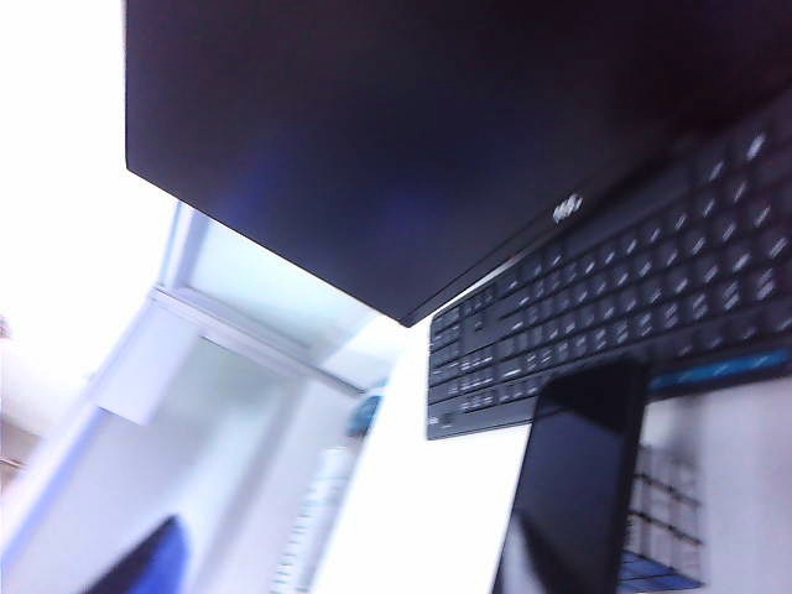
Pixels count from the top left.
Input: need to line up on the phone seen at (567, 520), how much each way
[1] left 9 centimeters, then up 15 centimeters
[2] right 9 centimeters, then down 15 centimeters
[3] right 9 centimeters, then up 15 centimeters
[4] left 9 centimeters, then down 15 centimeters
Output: 2
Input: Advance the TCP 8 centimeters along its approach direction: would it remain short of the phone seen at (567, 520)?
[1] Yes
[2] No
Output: 1
